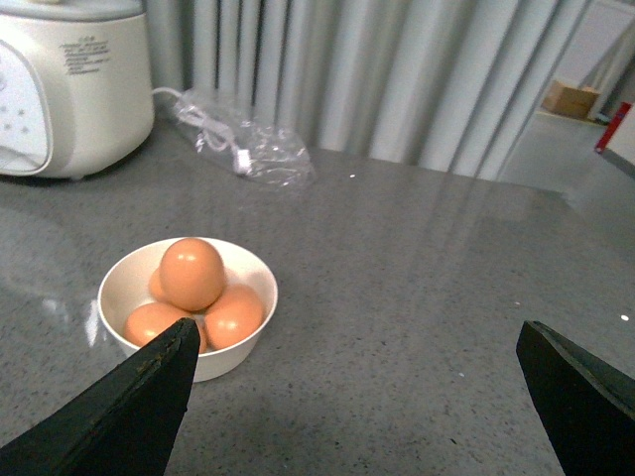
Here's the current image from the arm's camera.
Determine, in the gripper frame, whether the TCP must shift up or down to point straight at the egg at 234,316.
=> In the end effector's frame, the vertical direction toward the egg at 234,316 is down.
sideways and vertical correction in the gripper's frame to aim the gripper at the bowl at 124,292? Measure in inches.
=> The gripper should go 5.8 inches to the left and 4.0 inches down.
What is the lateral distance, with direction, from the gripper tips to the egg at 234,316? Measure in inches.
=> Something like 2.6 inches to the left.
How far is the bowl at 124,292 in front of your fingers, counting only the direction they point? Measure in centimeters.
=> Close to 15.1 centimeters.
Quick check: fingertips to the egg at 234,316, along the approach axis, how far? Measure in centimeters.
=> Still 13.1 centimeters.
